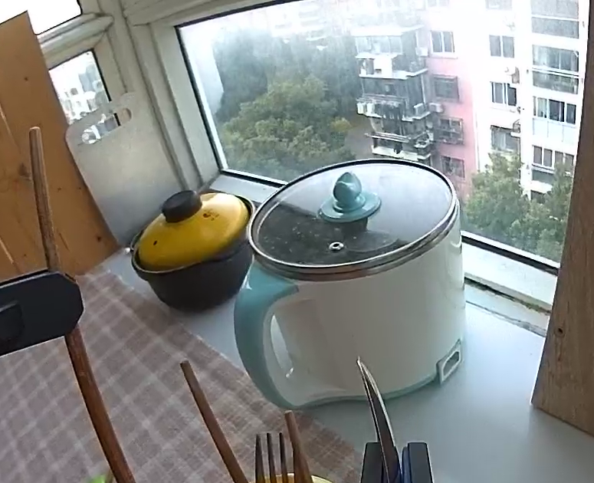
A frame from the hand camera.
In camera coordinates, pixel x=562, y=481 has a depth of 27.5cm.
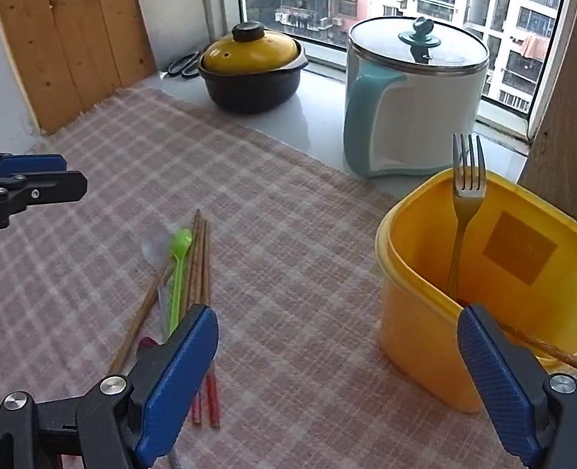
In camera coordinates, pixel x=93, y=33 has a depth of 54.3cm.
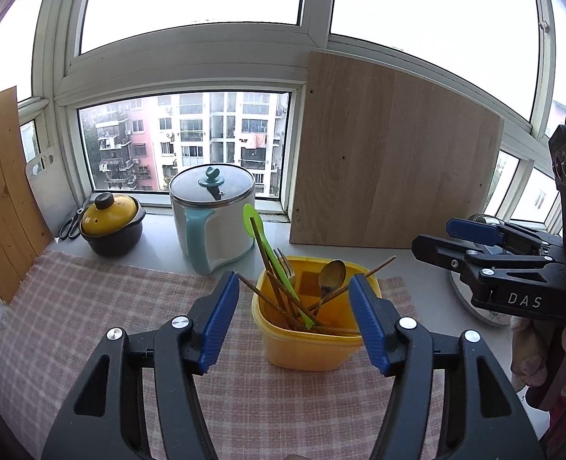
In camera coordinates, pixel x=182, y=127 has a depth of 51.1cm.
